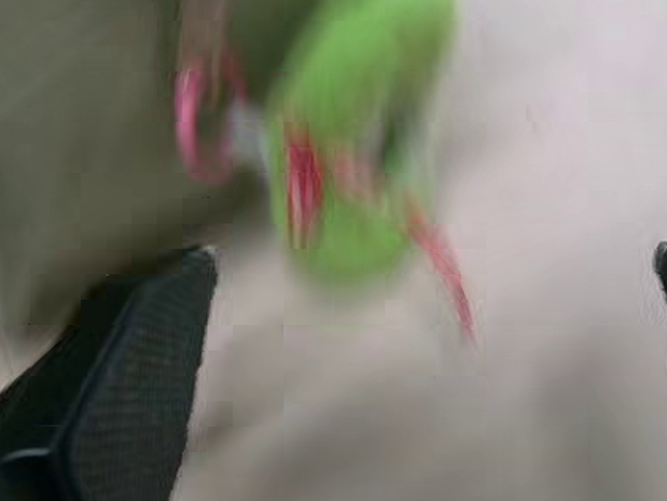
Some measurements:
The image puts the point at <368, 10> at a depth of 11.3 cm.
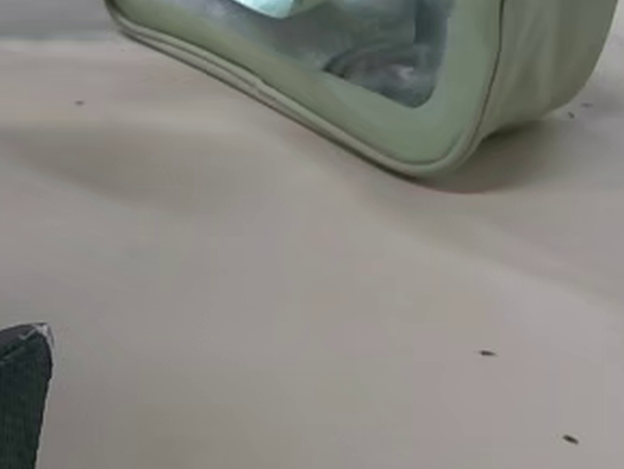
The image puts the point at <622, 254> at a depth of 28.2 cm.
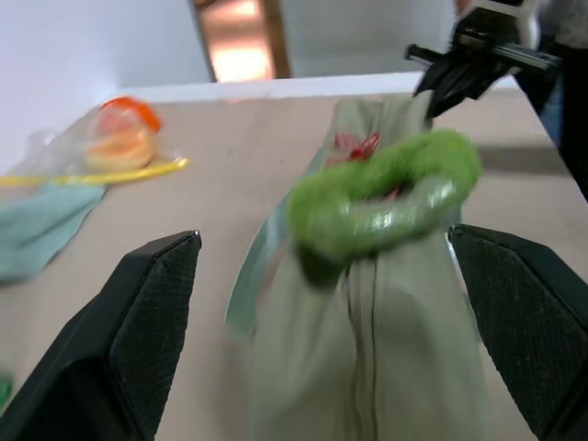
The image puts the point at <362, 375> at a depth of 12.8 cm.
